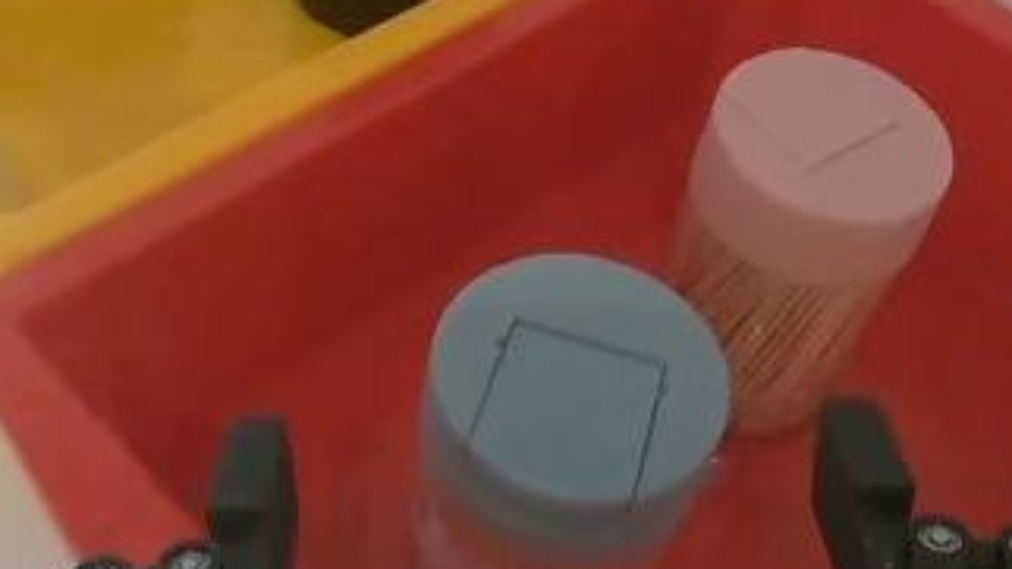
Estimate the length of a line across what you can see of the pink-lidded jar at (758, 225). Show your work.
Physical span ≈ 4.3 cm
Opposite edges: (689, 191), (883, 288)
Span in pixels = sqrt((883 - 689)^2 + (288 - 191)^2) = 217 px
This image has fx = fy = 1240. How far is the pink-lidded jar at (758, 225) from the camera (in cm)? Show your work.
Distance = focal length * physical span / span in pixels = 1240 * 4.3 / 217 = 24.6 cm
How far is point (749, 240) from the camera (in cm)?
24.5
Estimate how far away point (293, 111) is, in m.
0.251
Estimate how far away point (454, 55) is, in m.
0.270
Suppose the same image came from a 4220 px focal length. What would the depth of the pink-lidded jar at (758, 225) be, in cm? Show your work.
Distance = focal length * physical span / span in pixels = 4220 * 4.3 / 217 = 83.6 cm
